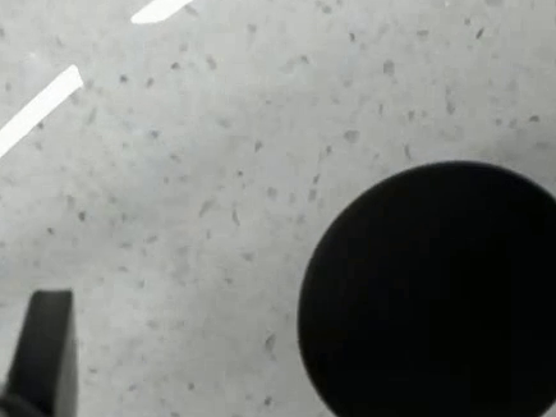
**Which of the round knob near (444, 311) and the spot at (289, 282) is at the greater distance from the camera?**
The spot at (289, 282).

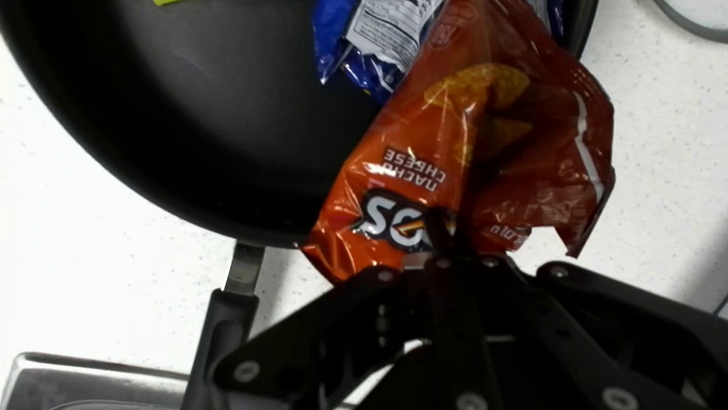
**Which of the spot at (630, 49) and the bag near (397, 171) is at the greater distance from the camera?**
The spot at (630, 49).

